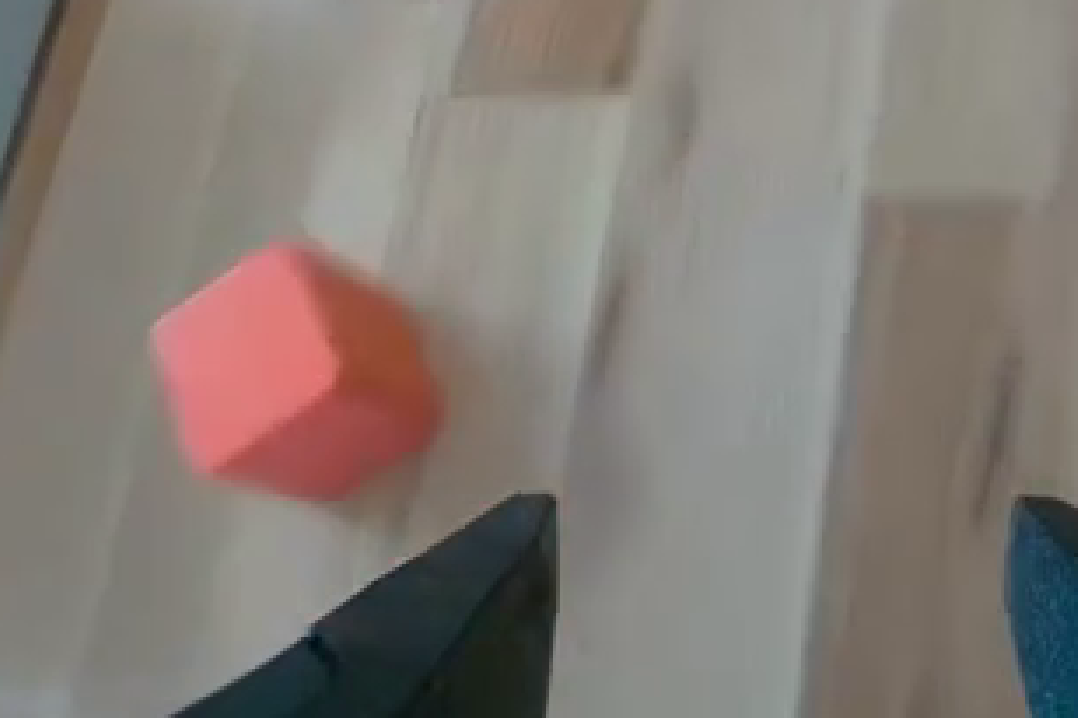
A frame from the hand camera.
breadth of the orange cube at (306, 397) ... 43 mm
